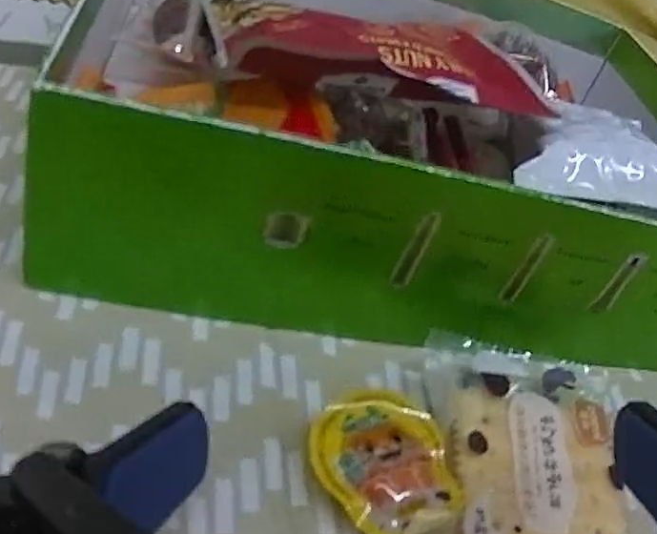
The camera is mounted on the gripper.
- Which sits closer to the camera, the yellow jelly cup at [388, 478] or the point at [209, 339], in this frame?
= yellow jelly cup at [388, 478]
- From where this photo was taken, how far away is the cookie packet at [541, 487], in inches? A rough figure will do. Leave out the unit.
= 7
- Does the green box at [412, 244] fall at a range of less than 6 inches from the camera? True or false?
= false
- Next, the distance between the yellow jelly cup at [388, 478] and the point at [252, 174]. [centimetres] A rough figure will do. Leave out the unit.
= 8
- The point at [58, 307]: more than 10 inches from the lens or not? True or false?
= false
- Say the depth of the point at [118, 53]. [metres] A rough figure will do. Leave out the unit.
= 0.30
